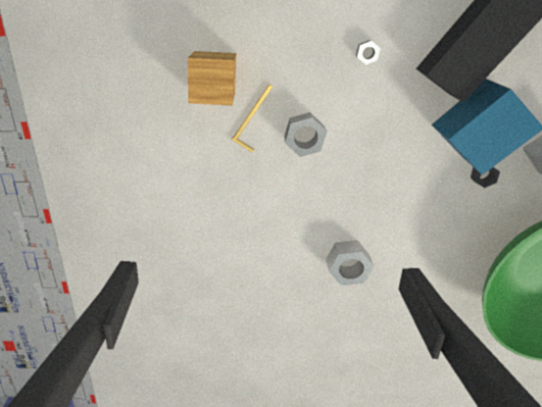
How far does the hand need to go straight ahead to be even with the nut at pixel 486,179 (centimetres)? Round it.
21
how far from the block at pixel 493,22 are the gripper tips right now
Report lengths in centimetres. Round it.
27
I'm the arm. In my wrist camera, how far is the cube at pixel 212,77 above or below where I'm pointing (centimetres)? Round it.
4 up
to reach the block at pixel 488,126 do the jaws go right?
yes
From the wrist camera view, is the cube at pixel 212,77 on the gripper's left side?
yes
